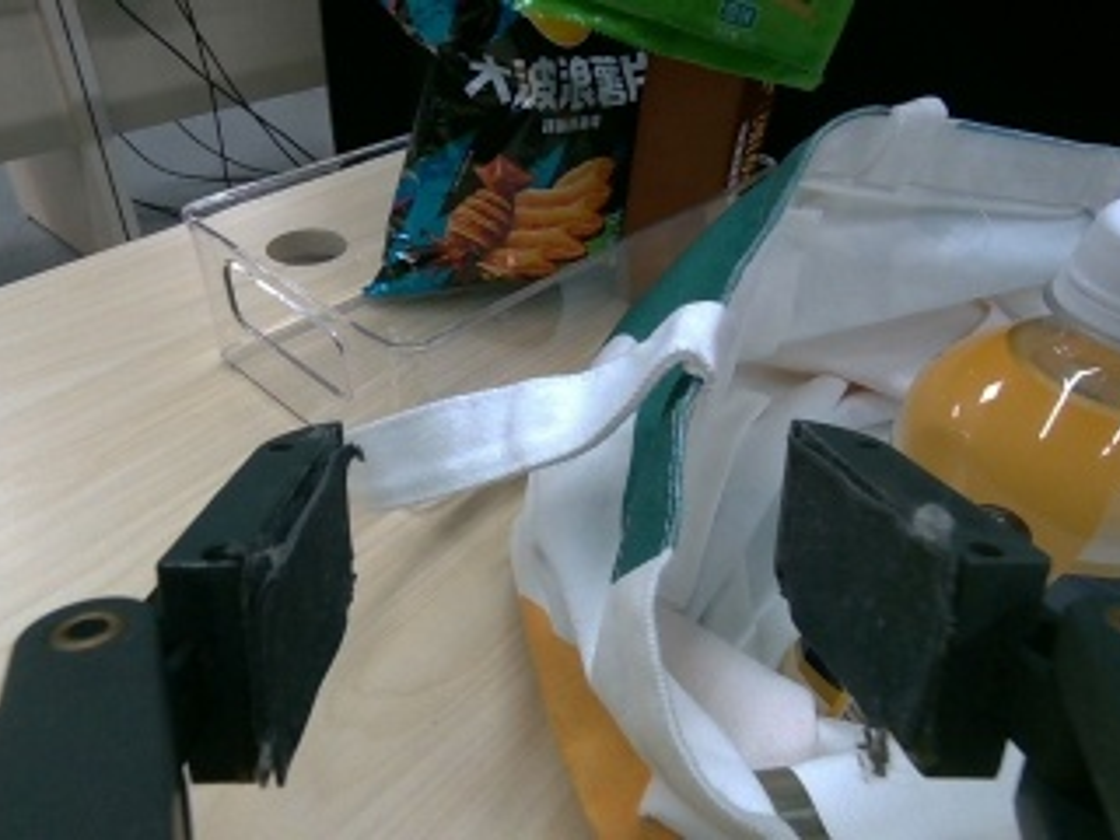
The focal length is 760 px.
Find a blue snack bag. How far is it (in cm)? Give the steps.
Position in the image: (509, 197)
Endpoints: (411, 146), (627, 162)
Span in pixels = √((627 - 411)² + (162 - 146)²) = 217 px
Real span ≈ 10.6 cm
Depth = focal length × real span / span in pixels = 760 × 10.6 / 217 = 37.1 cm
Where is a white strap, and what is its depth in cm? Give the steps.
Position in the image: (484, 435)
Endpoints: (530, 382), (560, 460)
Span in pixels = √((560 - 530)² + (460 - 382)²) = 84 px
Real span ≈ 1.7 cm
Depth = focal length × real span / span in pixels = 760 × 1.7 / 84 = 15.4 cm
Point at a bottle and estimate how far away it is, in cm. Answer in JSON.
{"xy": [1065, 414], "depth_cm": 13.9}
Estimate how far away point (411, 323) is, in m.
0.41
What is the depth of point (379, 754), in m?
0.23
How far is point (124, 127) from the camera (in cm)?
148.9
